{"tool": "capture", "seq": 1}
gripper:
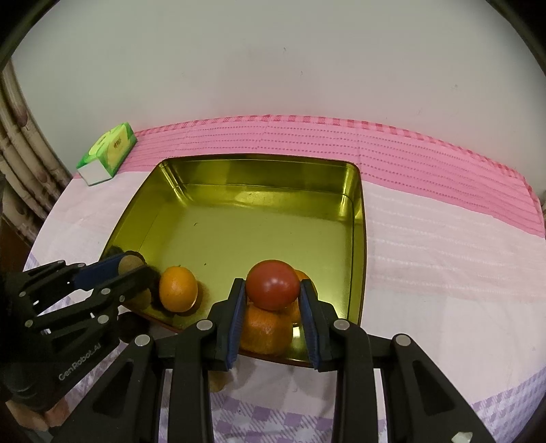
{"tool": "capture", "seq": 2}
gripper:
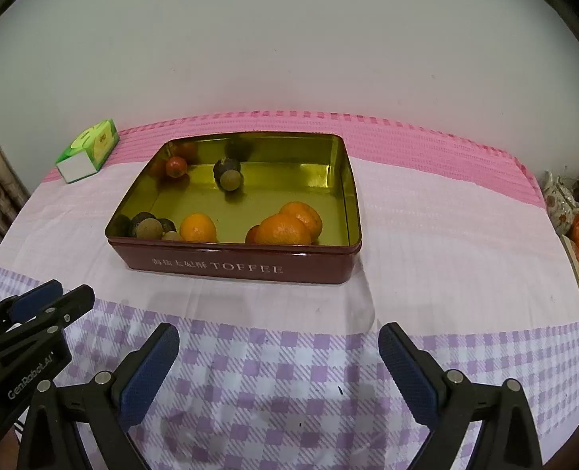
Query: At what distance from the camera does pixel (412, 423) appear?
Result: About 124 millimeters.
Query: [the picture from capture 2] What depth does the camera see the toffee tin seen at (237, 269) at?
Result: I'd say 199 millimeters.
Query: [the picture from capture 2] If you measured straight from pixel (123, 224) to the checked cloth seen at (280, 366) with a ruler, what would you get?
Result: Roughly 210 millimeters.
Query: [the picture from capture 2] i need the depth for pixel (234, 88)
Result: Depth: 402 millimeters.
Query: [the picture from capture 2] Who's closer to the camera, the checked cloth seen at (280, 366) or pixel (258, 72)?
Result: The checked cloth seen at (280, 366) sits closer.
